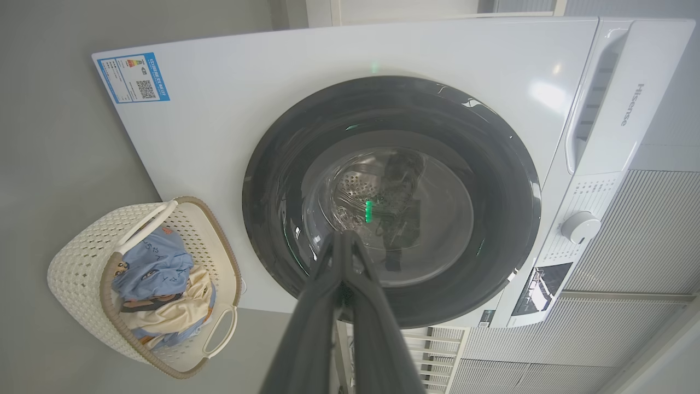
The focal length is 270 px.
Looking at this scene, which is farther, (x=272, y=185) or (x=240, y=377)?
(x=240, y=377)

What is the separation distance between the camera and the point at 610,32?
282 mm

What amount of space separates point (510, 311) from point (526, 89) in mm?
458

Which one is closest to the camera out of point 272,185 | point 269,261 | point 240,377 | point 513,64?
point 513,64

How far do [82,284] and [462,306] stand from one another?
1.891 ft

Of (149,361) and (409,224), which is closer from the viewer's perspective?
(149,361)

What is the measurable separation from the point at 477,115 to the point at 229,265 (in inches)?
21.23

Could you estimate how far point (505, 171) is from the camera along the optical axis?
35.7 centimetres

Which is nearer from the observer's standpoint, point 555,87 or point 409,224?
point 555,87

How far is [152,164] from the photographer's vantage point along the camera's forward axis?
471 mm

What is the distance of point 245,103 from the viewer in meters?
0.384

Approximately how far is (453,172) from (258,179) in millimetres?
295

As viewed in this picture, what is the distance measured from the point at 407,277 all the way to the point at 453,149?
27.3 centimetres

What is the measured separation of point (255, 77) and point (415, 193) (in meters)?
0.309

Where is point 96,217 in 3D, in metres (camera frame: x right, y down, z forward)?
(-0.403, 0.043, 0.418)

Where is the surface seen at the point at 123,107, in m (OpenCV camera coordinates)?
(-0.354, -0.131, 0.414)

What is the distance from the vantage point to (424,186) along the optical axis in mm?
459

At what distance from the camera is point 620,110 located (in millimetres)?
325

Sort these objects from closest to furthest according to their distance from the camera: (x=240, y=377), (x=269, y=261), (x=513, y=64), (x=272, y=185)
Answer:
(x=513, y=64) → (x=272, y=185) → (x=269, y=261) → (x=240, y=377)

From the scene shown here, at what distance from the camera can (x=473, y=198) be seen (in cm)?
41.6

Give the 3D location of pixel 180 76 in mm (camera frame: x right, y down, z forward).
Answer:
(-239, -162, 377)

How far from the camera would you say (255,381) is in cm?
92.9

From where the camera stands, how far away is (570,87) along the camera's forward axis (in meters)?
0.318
